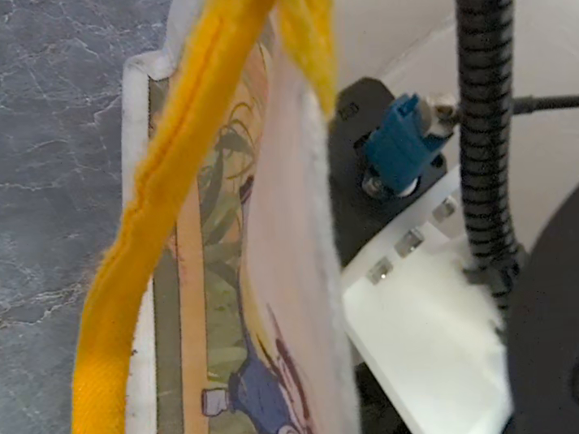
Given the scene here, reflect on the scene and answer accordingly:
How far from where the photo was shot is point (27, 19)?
0.29 metres

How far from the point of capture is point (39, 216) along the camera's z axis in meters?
0.27

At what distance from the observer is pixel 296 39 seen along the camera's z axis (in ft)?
0.26

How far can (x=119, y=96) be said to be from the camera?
0.29m

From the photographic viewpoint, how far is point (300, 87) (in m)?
0.08

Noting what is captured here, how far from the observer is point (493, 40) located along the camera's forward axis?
0.285 ft

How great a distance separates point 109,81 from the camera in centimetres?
29.2
